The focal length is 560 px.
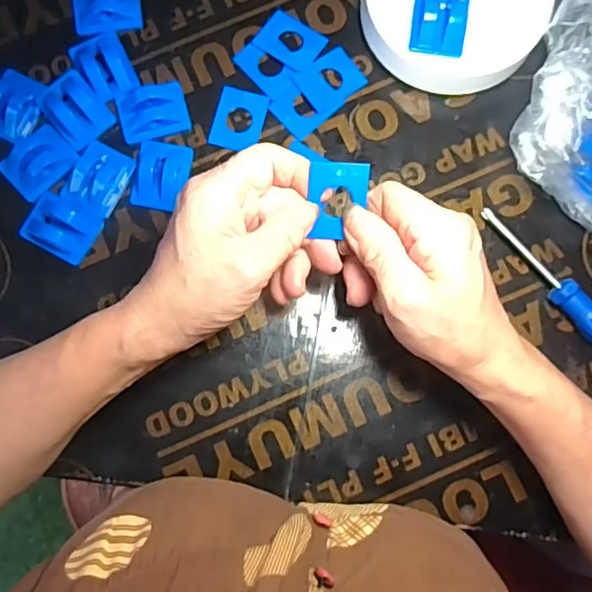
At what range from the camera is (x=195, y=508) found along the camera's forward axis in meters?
0.280

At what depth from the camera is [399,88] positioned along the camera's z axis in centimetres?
39.3

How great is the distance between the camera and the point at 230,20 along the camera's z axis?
398mm

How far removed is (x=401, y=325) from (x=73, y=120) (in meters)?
0.248

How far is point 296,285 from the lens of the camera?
0.330 m

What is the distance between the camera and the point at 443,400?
35.6 cm

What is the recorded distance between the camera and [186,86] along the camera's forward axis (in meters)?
0.385

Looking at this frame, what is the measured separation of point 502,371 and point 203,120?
246 millimetres

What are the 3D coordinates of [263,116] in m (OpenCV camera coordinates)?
(-0.022, -0.119, 0.385)

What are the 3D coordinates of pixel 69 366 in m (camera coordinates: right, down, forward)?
(-0.117, 0.037, 0.284)

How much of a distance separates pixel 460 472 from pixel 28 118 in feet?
1.174

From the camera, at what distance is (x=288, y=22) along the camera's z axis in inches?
15.62

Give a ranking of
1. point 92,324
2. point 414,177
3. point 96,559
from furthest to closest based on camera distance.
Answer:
point 414,177
point 92,324
point 96,559

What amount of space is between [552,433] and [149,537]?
212 millimetres

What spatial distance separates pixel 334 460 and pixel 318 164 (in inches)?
6.93

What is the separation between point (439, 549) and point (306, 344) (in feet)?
0.464

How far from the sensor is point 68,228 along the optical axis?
35.8 cm

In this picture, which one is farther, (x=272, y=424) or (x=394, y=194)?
(x=272, y=424)

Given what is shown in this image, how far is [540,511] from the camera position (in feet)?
1.123

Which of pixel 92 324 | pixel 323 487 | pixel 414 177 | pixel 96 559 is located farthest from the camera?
pixel 414 177

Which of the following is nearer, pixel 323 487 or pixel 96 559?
pixel 96 559

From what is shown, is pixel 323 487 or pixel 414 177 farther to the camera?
pixel 414 177

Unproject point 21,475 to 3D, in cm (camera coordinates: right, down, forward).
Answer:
(-15.3, 10.0, 29.9)
